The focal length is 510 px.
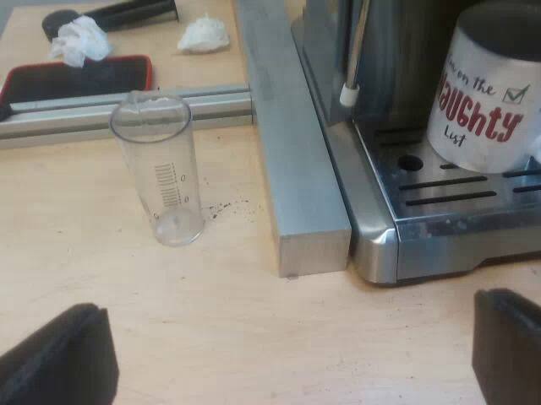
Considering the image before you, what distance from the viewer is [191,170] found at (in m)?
0.35

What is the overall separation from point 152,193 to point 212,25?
0.29 metres

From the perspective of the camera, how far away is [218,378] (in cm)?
33.0

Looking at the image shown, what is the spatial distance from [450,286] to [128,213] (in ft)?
0.85

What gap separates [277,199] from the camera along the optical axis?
372 millimetres

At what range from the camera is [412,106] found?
0.41m

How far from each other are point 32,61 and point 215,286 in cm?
36.4

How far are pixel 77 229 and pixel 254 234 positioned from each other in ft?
0.47

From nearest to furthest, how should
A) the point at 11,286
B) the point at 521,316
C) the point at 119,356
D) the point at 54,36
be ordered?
the point at 521,316 → the point at 119,356 → the point at 11,286 → the point at 54,36

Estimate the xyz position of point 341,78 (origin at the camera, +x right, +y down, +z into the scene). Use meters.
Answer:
(0.049, -0.103, 0.389)

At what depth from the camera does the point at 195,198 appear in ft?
1.24

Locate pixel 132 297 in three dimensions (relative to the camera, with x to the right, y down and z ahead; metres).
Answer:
(-0.104, 0.059, 0.370)

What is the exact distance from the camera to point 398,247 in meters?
0.34

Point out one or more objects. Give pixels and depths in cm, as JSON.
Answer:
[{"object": "rail", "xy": [84, 118], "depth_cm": 46.8}, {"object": "flat tray", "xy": [76, 80], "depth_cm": 51.6}, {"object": "steam wand", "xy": [353, 59], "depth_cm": 36.9}, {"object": "metal bar", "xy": [292, 169], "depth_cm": 39.1}, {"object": "mug", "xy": [486, 97], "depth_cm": 32.9}, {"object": "table", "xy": [254, 337], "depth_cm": 34.8}]

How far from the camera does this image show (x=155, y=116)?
355mm

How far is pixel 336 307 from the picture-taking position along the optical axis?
1.194 ft

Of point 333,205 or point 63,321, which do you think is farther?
point 333,205
